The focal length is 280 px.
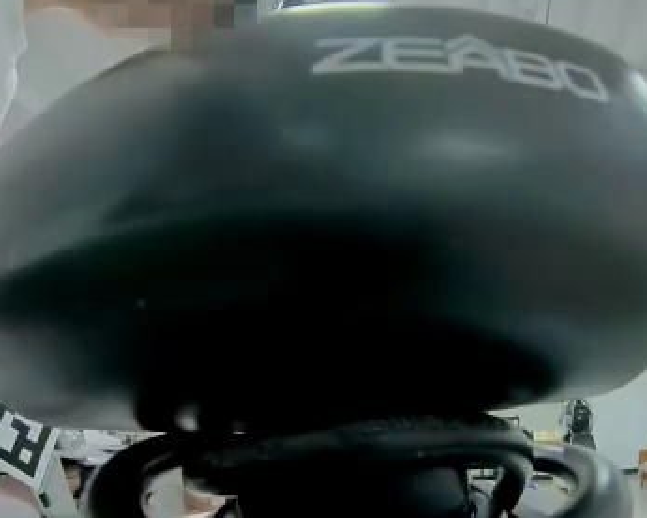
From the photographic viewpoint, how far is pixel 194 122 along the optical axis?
0.443 feet

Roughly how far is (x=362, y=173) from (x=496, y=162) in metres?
0.05

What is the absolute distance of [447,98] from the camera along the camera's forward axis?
9.8 centimetres

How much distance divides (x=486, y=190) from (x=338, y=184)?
1.98 inches

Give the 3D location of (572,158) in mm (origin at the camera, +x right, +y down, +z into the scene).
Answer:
(88, -46, 82)

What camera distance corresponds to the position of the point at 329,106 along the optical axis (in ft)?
0.37

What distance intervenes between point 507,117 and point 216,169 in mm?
109

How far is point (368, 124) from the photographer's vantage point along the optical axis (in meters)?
0.10

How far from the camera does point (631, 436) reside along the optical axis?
1.91m

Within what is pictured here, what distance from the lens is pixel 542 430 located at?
283.5 cm

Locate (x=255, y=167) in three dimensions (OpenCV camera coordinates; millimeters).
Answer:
(-25, -33, 110)

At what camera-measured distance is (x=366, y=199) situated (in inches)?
3.78

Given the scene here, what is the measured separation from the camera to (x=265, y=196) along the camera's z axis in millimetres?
105

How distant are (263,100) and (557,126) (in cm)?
11.7

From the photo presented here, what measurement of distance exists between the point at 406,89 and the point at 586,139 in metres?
0.07

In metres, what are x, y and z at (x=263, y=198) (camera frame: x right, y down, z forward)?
(-0.021, -0.021, 0.105)

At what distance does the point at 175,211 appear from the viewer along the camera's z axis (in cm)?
11.6

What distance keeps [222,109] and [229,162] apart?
1.35 inches
